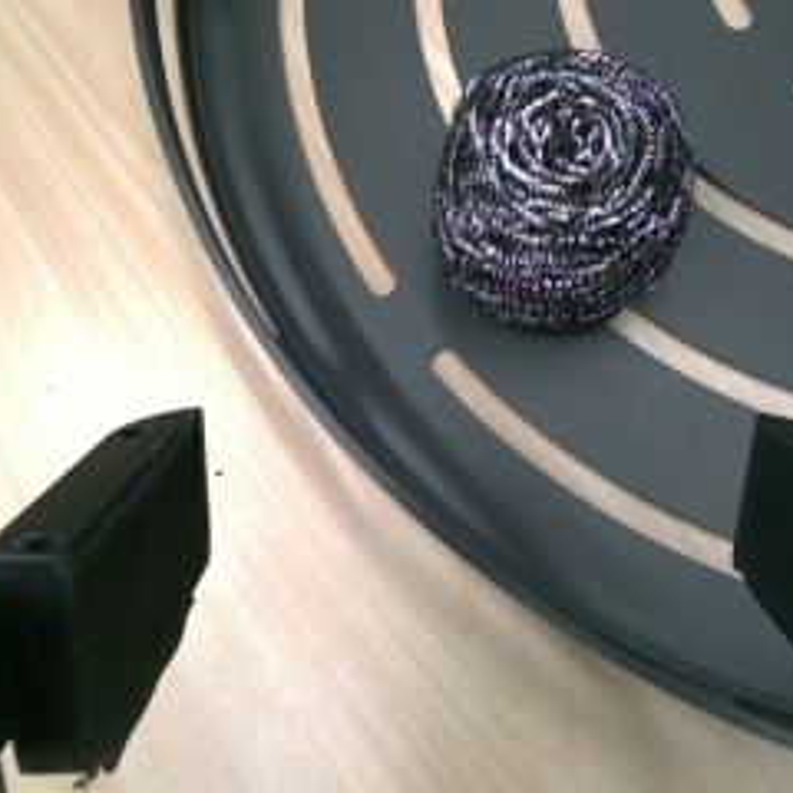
[request] To move the ball farther from the frame's centre, would a left or right pan of the camera help?
[reply] left
[request] To slide the ball to the nearest side edge of the photo, which way should it move, right or left?
[reply] right
